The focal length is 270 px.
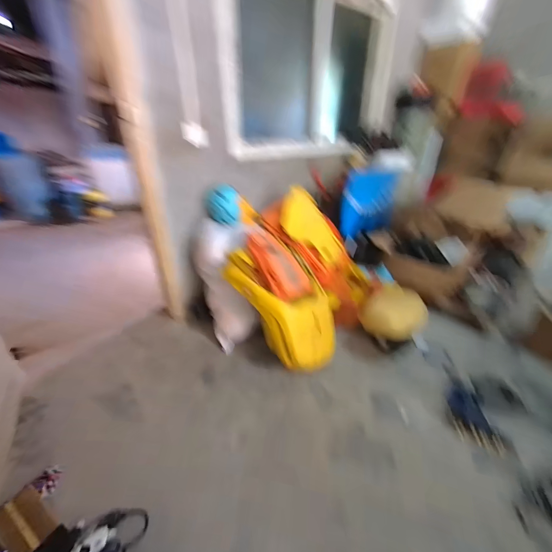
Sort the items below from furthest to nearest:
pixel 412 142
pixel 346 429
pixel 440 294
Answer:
pixel 412 142
pixel 440 294
pixel 346 429

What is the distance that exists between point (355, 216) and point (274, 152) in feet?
2.608

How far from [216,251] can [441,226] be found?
154.9 centimetres

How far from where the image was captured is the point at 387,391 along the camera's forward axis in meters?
1.374

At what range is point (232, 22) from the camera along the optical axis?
1354 millimetres

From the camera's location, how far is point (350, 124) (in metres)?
2.368

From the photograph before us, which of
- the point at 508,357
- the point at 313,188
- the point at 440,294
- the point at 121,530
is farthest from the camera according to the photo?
the point at 313,188

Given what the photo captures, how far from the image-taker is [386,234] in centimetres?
213.7

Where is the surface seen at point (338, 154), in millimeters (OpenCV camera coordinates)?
(445, -873, 1935)

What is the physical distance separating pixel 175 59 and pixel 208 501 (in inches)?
70.69

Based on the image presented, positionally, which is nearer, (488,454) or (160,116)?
(488,454)

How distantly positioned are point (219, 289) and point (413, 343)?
1147 millimetres

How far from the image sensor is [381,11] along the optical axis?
1.795m

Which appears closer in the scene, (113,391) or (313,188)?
(113,391)

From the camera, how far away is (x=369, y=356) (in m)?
1.611

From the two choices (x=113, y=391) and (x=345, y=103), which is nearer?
(x=113, y=391)

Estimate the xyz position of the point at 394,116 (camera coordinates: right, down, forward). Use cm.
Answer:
(96.2, -129.7, 219.6)

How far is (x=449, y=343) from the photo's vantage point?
5.301ft

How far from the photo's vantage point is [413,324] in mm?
1497

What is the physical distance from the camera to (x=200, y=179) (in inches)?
59.57

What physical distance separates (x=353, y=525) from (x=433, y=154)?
2.575 metres

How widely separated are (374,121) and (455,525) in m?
2.424

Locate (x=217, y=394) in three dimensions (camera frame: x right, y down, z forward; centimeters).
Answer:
(-28.1, 56.5, 128.2)
